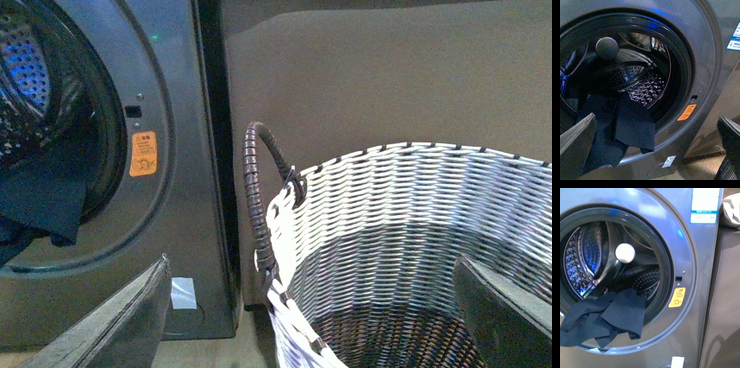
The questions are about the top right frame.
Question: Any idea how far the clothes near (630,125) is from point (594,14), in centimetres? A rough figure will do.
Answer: About 30 cm, straight-line.

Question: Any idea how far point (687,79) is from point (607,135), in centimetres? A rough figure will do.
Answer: About 26 cm, straight-line.

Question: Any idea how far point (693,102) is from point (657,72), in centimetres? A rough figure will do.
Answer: About 37 cm, straight-line.

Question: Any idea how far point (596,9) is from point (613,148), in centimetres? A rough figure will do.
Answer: About 32 cm, straight-line.

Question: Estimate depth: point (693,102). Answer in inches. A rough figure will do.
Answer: Roughly 17 in from the viewpoint.

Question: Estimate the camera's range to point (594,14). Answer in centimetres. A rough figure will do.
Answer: Somewhere near 23 cm.

